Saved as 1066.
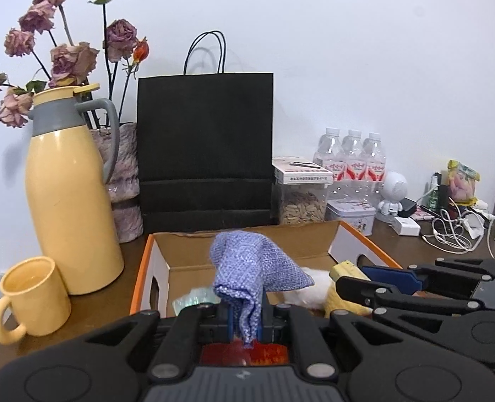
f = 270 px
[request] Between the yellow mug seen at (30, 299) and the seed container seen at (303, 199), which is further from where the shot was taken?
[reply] the seed container
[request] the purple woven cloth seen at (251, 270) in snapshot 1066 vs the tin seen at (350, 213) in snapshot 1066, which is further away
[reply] the tin
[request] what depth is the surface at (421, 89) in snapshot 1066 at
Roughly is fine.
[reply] 598 millimetres
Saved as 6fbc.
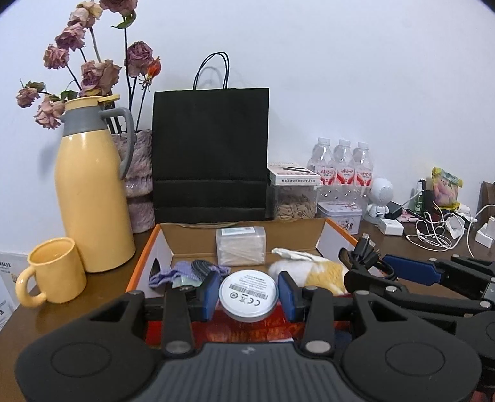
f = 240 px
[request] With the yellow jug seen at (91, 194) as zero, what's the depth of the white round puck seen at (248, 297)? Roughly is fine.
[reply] -209 millimetres
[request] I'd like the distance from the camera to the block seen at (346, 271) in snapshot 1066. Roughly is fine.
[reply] 196 millimetres
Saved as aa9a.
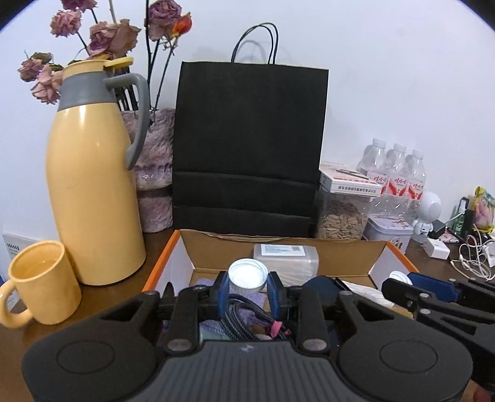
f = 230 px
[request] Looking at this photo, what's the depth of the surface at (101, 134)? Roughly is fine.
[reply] 224 millimetres
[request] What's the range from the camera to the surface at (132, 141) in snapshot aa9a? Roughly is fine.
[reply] 339 millimetres
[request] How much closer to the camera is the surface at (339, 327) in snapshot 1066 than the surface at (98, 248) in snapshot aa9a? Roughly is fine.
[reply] 182 millimetres
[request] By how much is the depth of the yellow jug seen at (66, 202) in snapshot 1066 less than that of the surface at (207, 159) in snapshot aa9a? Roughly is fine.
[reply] 75 millimetres
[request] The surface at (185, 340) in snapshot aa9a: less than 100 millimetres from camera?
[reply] yes
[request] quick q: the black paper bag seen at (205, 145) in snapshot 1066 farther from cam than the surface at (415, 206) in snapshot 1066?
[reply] no
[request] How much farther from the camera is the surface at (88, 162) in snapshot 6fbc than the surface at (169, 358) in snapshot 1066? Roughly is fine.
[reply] 264 millimetres
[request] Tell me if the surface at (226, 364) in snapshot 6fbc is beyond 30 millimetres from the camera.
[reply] yes
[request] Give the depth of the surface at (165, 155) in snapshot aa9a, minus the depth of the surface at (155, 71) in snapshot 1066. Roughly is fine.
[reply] -129 millimetres
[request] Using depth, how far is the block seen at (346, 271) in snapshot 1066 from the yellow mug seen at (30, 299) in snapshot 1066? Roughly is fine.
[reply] 360 millimetres
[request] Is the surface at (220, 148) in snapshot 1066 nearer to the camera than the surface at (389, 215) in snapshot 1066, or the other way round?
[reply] the surface at (220, 148) in snapshot 1066
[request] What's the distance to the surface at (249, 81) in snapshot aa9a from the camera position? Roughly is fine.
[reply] 325 millimetres
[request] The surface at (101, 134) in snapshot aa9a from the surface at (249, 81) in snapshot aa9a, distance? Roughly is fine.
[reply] 241 millimetres
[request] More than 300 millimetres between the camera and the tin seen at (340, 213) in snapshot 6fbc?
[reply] yes
